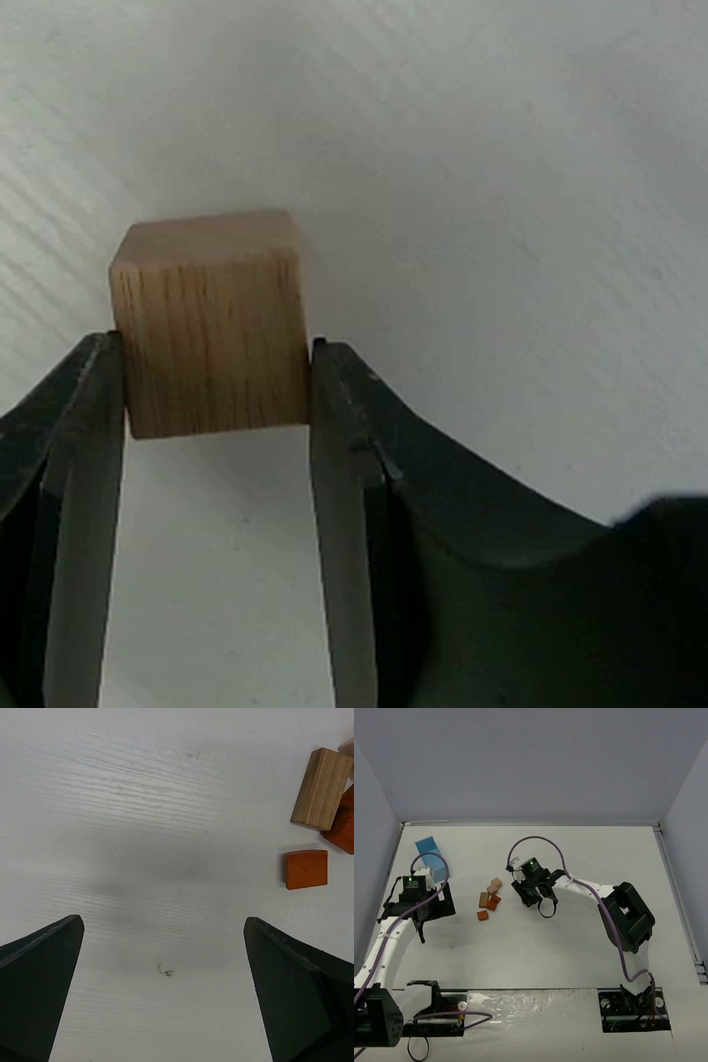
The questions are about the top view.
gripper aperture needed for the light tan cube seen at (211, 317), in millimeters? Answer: about 28 mm
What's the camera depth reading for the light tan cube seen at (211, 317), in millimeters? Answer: about 143 mm
